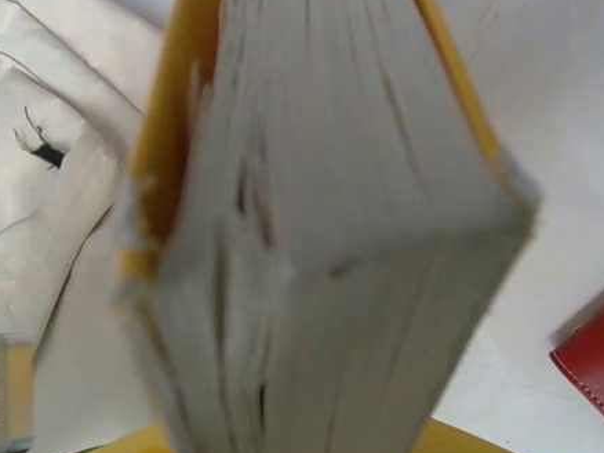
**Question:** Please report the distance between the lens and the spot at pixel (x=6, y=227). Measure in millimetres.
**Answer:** 375 millimetres.

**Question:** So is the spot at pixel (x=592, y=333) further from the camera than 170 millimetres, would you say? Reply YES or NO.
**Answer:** YES.

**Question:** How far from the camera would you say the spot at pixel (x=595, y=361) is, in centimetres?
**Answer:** 22.0 centimetres.

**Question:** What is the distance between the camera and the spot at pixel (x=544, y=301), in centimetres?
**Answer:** 24.4 centimetres.

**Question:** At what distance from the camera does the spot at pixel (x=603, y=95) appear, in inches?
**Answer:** 9.3 inches.

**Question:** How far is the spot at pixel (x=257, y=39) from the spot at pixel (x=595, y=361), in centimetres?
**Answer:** 21.8 centimetres.

